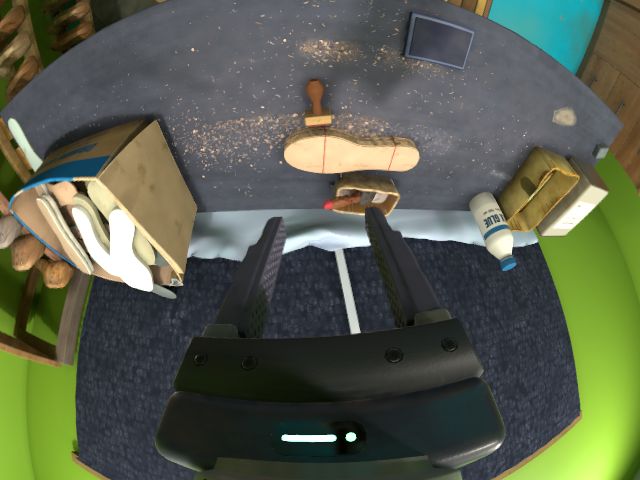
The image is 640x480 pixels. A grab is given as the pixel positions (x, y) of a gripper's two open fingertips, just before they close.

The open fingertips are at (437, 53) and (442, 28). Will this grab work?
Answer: No

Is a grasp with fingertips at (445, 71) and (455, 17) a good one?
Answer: Yes

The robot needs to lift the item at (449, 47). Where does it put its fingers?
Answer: [[433, 68], [446, 12]]

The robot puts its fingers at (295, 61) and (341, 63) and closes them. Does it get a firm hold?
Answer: No

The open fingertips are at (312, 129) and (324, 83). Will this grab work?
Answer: No

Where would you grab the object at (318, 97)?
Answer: [[301, 98], [328, 100]]

